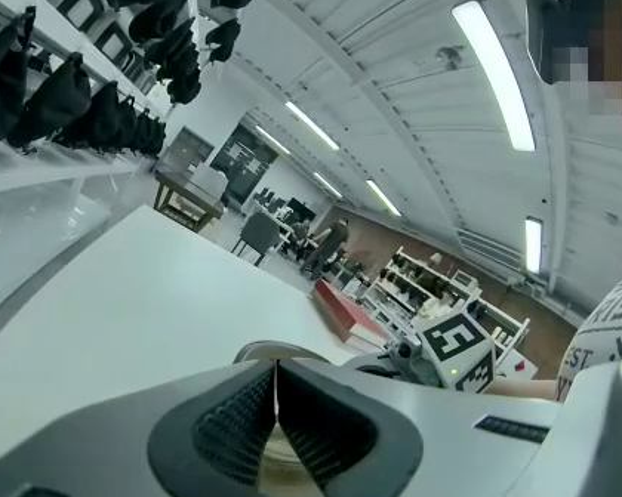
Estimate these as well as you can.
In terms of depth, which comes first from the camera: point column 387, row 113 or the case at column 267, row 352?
the case at column 267, row 352
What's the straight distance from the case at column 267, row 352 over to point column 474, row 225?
~4.7m
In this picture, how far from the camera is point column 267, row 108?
~4.0m
